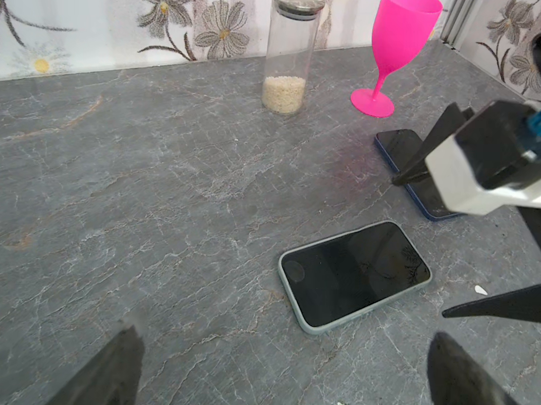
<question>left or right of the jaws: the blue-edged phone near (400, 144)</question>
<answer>Right.</answer>
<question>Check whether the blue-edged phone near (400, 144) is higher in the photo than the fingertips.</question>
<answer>Yes.</answer>
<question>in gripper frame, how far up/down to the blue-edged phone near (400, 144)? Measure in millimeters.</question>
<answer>Down: 120 mm.</answer>
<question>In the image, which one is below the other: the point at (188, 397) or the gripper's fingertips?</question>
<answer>The point at (188, 397).</answer>
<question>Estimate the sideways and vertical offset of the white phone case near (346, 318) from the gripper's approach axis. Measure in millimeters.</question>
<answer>Right: 57 mm, down: 170 mm.</answer>
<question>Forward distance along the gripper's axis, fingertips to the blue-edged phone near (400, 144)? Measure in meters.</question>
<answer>0.375 m.</answer>
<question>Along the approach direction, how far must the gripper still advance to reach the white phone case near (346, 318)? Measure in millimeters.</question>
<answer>144 mm.</answer>
